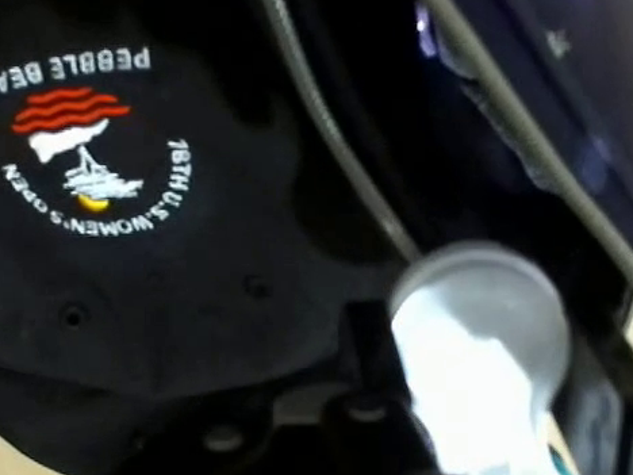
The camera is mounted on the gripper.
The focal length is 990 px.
What's the distance from my viewpoint to the black cap at (x=188, y=306) (inches)? about 11.0 in
For this image, determine the depth of pixel (x=226, y=138). (Unit: inches) about 9.8 in
Depth to pixel (x=49, y=344), please. (Unit: inches) about 11.5 in
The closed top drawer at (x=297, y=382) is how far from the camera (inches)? I can't spot any closed top drawer.
